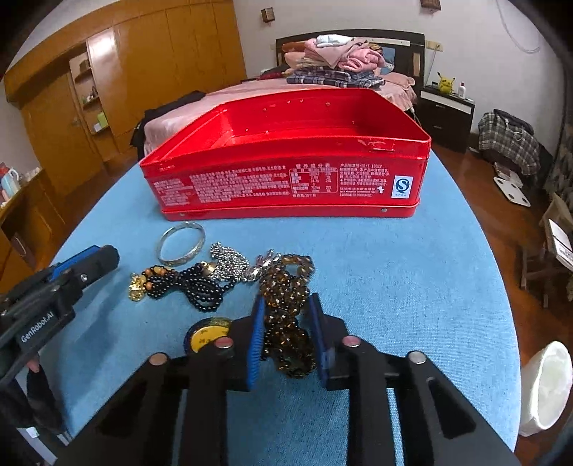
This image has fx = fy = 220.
Given 200 cm, is the spot at (385, 89) nearer the camera than that?
yes
Which lies at a shorter distance from the camera: the spot at (263, 414) or the spot at (221, 315)? Use a full sentence.
Depth-wise, of the spot at (263, 414) and the spot at (221, 315), the nearer is the spot at (263, 414).
Range to the spot at (449, 220)? Round it. Use a full sentence.
The distance from the camera to the spot at (449, 220) is 15 cm.
How far away does the spot at (107, 308) sit from the point where this was shot? Round it. Use a full sentence.
In this image, the depth of the spot at (107, 308) is roughly 14 cm.
How far from the camera would you say the spot at (287, 329) is? Round it. Use a full sentence.
The estimated depth of the spot at (287, 329) from the camera is 10 cm.
Distance of the spot at (349, 267) from the lens? Round it. Use a full sentence.
The estimated depth of the spot at (349, 267) from the camera is 14 cm.
